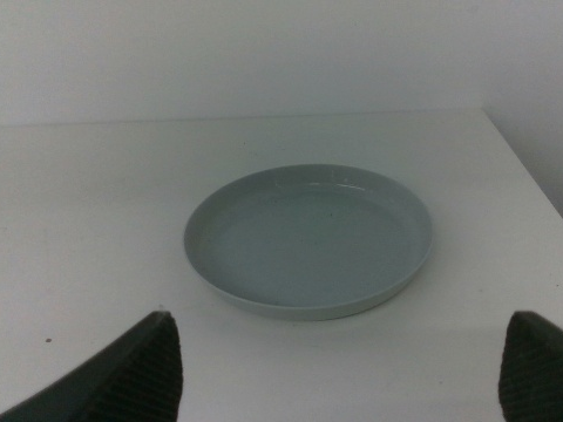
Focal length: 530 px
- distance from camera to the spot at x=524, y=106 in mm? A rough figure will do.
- 611 millimetres
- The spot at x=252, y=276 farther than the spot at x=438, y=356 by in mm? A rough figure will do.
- 65 millimetres
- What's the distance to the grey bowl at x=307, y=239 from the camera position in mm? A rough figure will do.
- 406 millimetres
